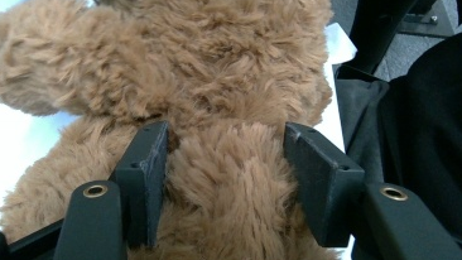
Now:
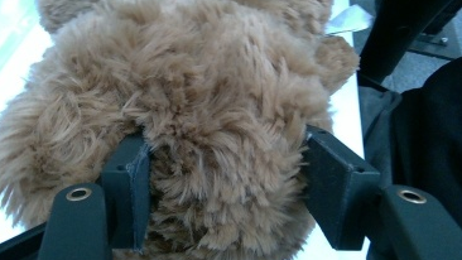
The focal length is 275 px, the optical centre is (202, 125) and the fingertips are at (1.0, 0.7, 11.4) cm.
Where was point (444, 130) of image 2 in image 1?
[430, 117]
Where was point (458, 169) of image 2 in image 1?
[446, 156]
